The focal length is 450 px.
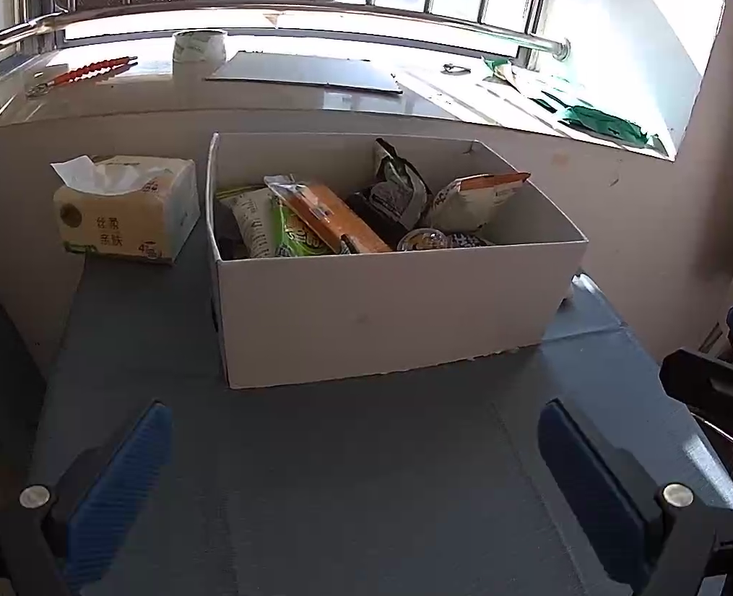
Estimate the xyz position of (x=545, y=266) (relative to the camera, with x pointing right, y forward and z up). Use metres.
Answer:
(0.138, 0.324, 0.023)

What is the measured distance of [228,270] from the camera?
0.812 feet

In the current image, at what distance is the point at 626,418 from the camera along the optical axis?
1.128 ft

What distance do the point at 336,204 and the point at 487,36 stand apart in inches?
29.46

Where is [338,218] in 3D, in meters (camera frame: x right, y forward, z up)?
(-0.024, 0.377, 0.068)

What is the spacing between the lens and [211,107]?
0.450 metres

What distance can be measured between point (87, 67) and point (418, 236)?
59.2 cm

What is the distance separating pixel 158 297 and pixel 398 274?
0.758 ft

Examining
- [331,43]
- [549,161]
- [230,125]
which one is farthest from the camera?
[331,43]

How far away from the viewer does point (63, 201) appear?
0.356 meters

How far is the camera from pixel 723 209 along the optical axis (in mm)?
749

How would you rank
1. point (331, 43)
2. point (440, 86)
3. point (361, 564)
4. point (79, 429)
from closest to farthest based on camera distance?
1. point (361, 564)
2. point (79, 429)
3. point (440, 86)
4. point (331, 43)

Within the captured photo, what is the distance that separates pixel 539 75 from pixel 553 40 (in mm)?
168

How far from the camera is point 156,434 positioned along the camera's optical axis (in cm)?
10.0

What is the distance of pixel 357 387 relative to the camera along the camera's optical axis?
0.339 metres

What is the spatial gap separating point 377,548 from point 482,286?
19.4 centimetres

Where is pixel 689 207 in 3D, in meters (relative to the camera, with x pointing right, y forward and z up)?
(0.660, 0.718, 0.173)

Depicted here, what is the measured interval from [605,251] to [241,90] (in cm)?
67.3

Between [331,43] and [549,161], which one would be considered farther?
[331,43]

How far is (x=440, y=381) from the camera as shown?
0.355 metres

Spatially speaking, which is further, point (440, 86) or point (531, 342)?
point (440, 86)

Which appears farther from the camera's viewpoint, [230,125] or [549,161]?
[549,161]

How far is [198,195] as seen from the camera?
495 mm
